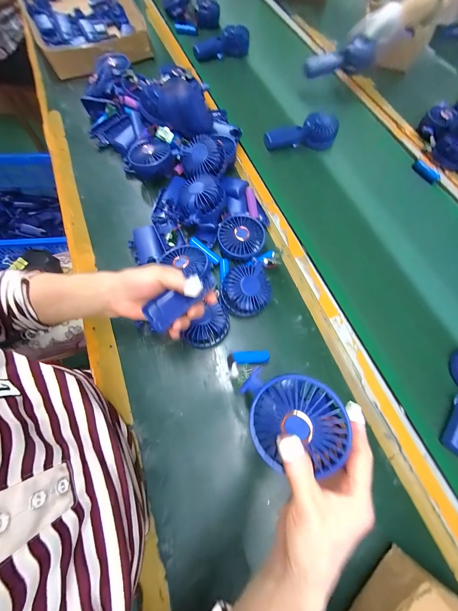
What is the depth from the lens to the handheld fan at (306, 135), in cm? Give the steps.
Opposite edges: (264, 134), (336, 134)
Actual size across the view ≈ 17.7 cm
Size in the image = 336 − 264 = 72 px
Focal length ≈ 230 px
Distance from the camera = focal length × actual size ÷ size in the image = 230 × 17.7 ÷ 72 = 56.5 cm
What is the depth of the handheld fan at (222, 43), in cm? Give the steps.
Opposite edges: (193, 46), (249, 41)
Actual size across the view ≈ 17.0 cm
Size in the image = √((249 − 193)² + (46 − 41)²) = 56 px
Distance from the camera = focal length × actual size ÷ size in the image = 230 × 17.0 ÷ 56 = 69.8 cm
